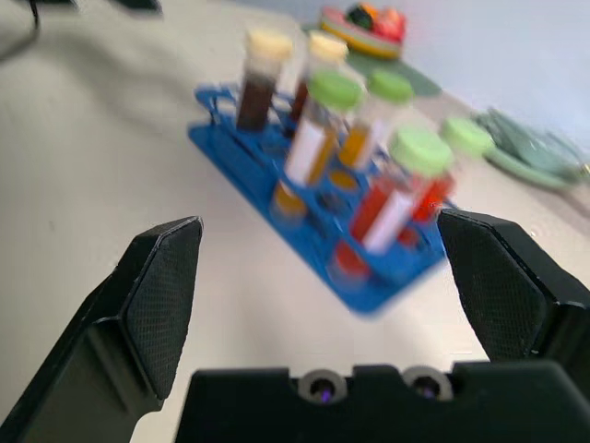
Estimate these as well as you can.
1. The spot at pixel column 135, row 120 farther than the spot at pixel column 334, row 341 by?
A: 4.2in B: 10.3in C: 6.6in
A
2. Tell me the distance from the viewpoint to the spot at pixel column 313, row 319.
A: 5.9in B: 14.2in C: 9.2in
C
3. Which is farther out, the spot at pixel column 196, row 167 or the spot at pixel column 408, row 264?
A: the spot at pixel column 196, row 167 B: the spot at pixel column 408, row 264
A
